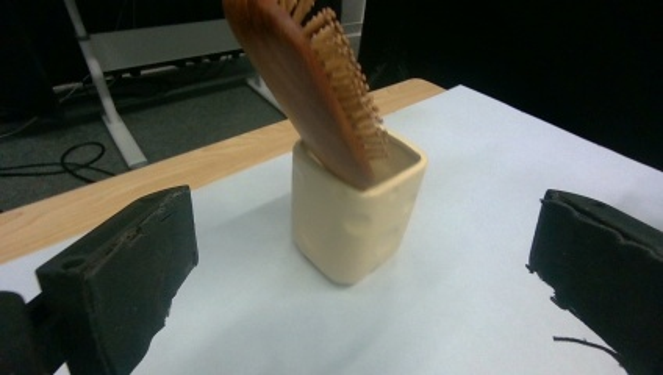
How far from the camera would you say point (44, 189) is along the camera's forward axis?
118.6 cm

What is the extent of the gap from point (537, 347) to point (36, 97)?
1.72 metres

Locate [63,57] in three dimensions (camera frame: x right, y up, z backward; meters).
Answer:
(-1.062, 0.519, -1.337)

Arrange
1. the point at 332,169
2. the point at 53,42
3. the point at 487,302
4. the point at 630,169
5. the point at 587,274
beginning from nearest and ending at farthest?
the point at 587,274, the point at 332,169, the point at 487,302, the point at 630,169, the point at 53,42

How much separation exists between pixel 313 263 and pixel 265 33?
7.87 inches

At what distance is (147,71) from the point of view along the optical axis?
6.077ft

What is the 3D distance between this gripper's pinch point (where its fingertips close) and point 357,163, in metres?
0.09

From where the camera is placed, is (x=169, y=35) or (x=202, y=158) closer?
(x=202, y=158)

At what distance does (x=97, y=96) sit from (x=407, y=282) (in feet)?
6.16

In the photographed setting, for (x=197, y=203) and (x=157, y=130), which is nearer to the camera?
(x=197, y=203)

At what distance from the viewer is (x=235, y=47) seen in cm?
166.6

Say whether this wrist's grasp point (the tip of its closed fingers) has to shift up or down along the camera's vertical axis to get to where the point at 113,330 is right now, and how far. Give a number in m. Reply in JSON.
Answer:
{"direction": "down", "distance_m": 0.019}

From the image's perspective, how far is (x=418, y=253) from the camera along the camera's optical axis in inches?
12.84

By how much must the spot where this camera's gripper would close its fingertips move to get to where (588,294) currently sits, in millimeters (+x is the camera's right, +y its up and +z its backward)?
(45, -16, 40)

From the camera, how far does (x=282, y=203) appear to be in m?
0.36

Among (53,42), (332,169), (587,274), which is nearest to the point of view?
(587,274)

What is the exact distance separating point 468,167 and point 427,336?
0.25 metres

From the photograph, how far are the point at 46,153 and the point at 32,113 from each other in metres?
0.18

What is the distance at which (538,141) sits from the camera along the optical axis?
514mm

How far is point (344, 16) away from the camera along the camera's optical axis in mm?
2486

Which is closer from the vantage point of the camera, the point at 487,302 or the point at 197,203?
the point at 487,302

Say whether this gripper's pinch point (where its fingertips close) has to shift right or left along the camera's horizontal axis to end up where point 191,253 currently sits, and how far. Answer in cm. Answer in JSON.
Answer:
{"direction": "left", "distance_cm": 4.6}

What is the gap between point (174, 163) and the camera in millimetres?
425

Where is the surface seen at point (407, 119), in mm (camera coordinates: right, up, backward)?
(120, 105, -526)

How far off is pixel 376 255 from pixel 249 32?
0.19 metres

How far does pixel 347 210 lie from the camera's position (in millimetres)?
231

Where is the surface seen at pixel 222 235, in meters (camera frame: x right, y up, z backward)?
(-0.102, -0.046, -0.321)
